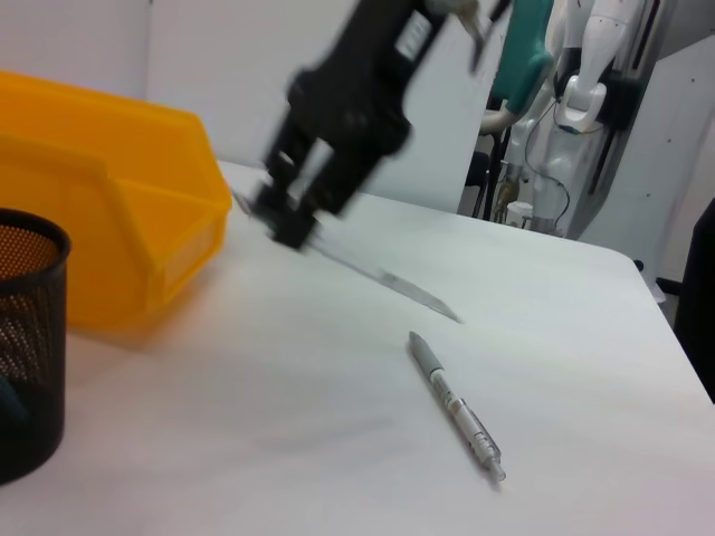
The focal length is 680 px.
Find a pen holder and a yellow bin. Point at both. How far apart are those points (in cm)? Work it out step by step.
Pen holder: pixel (34, 245), depth ≈ 32.8 cm
Yellow bin: pixel (110, 195), depth ≈ 38.7 cm
Gap in the image plane ≈ 3.4 cm
Depth gap = 38.7 - 32.8 = 5.9 cm
Straight-line distance = √(gap in the image plane² + depth gap²) = √(3.4² + 5.9²) = 6.8 cm
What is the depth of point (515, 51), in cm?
157.3
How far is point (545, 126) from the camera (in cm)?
205.1
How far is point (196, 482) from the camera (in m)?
0.331
